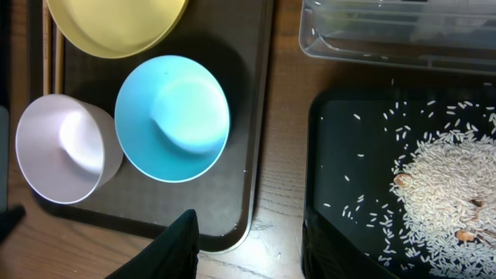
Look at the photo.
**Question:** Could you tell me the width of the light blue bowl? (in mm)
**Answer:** 114

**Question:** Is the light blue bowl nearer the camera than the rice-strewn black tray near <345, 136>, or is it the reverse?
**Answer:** rice-strewn black tray

